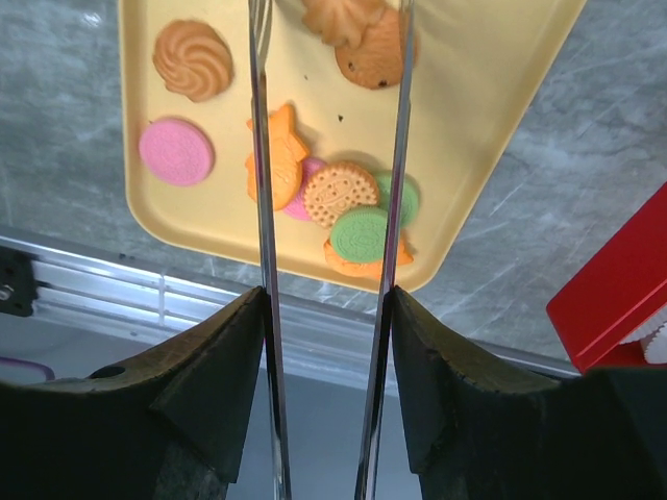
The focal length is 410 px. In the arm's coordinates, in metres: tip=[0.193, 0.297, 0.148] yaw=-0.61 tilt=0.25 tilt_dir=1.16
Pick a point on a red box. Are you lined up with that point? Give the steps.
Red box: pixel (617, 292)
Spot straight below the gripper: (345, 160)
Error right in the image: about 0.184 m
Error up in the image: about -0.084 m
Image right, in the arm's axes = (cos(yaw), sin(yaw)) = (cos(-0.61), sin(-0.61)) = (0.820, -0.573)
Image up, in the arm's axes = (-sin(yaw), cos(yaw)) = (0.573, 0.820)
Move = error right * image right + error up * image up = 0.184 * (0.820, -0.573) + (-0.084) * (0.573, 0.820) = (0.103, -0.174) m
Goal = tip + move = (0.193, 0.297) + (0.103, -0.174) = (0.296, 0.123) m
Distance to move = sqrt(0.103^2 + (-0.174)^2) = 0.202 m
Lined up (within 0.02 m)? 0.202 >= 0.02, so no
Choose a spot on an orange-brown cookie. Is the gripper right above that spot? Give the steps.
Orange-brown cookie: pixel (371, 65)
Spot straight below the gripper: (345, 160)
Error right in the image: about 0.014 m
Error up in the image: about 0.054 m
Image right, in the arm's axes = (cos(yaw), sin(yaw)) = (cos(-0.61), sin(-0.61)) = (0.820, -0.573)
Image up, in the arm's axes = (-sin(yaw), cos(yaw)) = (0.573, 0.820)
Move = error right * image right + error up * image up = 0.014 * (0.820, -0.573) + 0.054 * (0.573, 0.820) = (0.042, 0.036) m
Goal = tip + move = (0.193, 0.297) + (0.042, 0.036) = (0.235, 0.333) m
Distance to move = sqrt(0.042^2 + 0.036^2) = 0.055 m
Lined up (within 0.02 m)? 0.055 >= 0.02, so no
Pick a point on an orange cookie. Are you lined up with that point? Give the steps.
Orange cookie: pixel (341, 186)
Spot straight below the gripper: (345, 160)
Error right in the image: about -0.002 m
Error up in the image: about -0.015 m
Image right, in the arm's axes = (cos(yaw), sin(yaw)) = (cos(-0.61), sin(-0.61)) = (0.820, -0.573)
Image up, in the arm's axes = (-sin(yaw), cos(yaw)) = (0.573, 0.820)
Move = error right * image right + error up * image up = -0.002 * (0.820, -0.573) + (-0.015) * (0.573, 0.820) = (-0.010, -0.011) m
Goal = tip + move = (0.193, 0.297) + (-0.010, -0.011) = (0.183, 0.286) m
Distance to move = sqrt((-0.010)^2 + (-0.011)^2) = 0.015 m
Lined up (within 0.02 m)? 0.015 < 0.02, so yes
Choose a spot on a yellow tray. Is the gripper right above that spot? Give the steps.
Yellow tray: pixel (487, 52)
Spot straight below the gripper: (345, 160)
Error right in the image: about 0.076 m
Error up in the image: about 0.058 m
Image right, in the arm's axes = (cos(yaw), sin(yaw)) = (cos(-0.61), sin(-0.61)) = (0.820, -0.573)
Image up, in the arm's axes = (-sin(yaw), cos(yaw)) = (0.573, 0.820)
Move = error right * image right + error up * image up = 0.076 * (0.820, -0.573) + 0.058 * (0.573, 0.820) = (0.096, 0.004) m
Goal = tip + move = (0.193, 0.297) + (0.096, 0.004) = (0.289, 0.301) m
Distance to move = sqrt(0.096^2 + 0.004^2) = 0.096 m
Lined up (within 0.02 m)? 0.096 >= 0.02, so no
